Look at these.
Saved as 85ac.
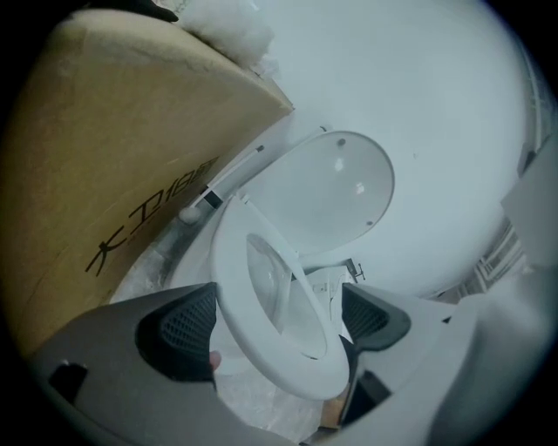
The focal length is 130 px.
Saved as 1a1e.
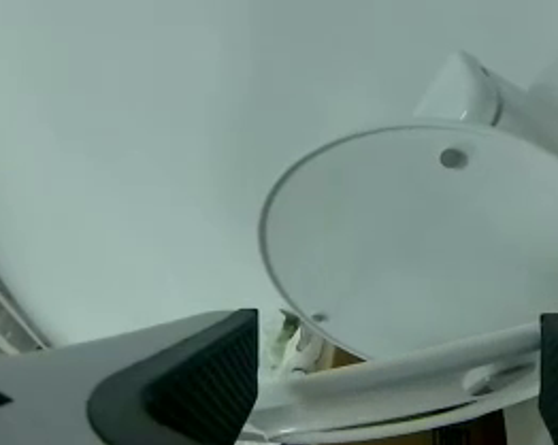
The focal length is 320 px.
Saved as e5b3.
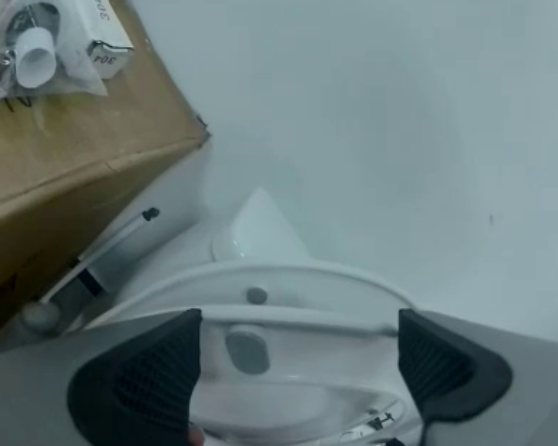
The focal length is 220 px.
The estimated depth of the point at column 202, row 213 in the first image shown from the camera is 68.2 cm.
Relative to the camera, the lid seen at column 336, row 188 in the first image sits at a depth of 32.9 cm.
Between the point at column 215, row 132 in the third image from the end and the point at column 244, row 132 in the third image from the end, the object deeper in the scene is the point at column 244, row 132 in the third image from the end.
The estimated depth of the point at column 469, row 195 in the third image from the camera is 30.4 cm.
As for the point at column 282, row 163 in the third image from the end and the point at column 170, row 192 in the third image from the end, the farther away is the point at column 282, row 163 in the third image from the end.
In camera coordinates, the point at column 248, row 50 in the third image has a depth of 25.4 cm.
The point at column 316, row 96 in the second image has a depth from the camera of 42.6 cm.
